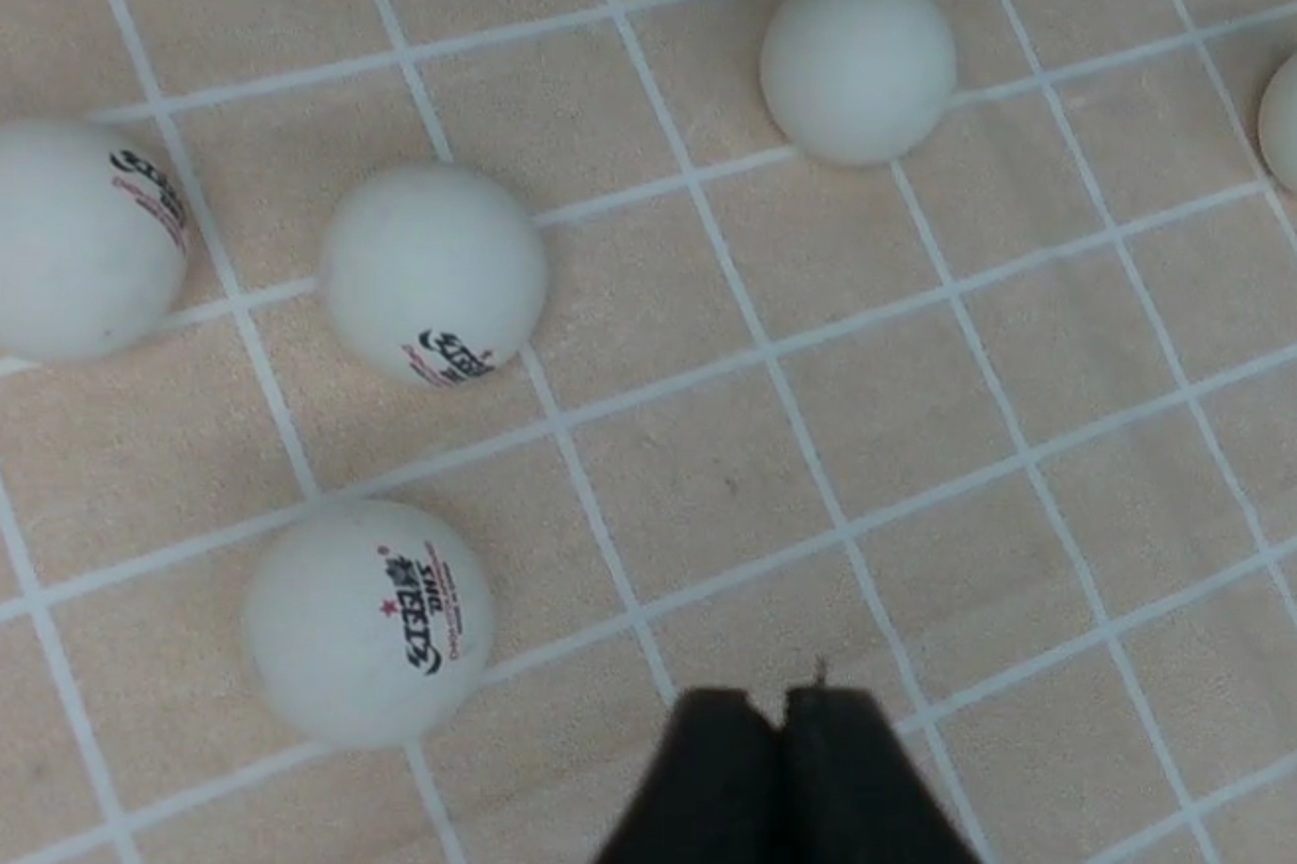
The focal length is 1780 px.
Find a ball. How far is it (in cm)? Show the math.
Pixel: (56, 224)
Endpoints: (31, 358), (75, 121)
Size in the image = √((75 - 31)² + (358 - 121)²) = 241 px
True size ≈ 3.9 cm
Distance from the camera = focal length × true size / size in the image = 1780 × 3.9 / 241 = 28.8 cm
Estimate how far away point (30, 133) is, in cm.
28.7
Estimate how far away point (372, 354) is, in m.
0.311
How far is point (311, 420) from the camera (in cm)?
32.4
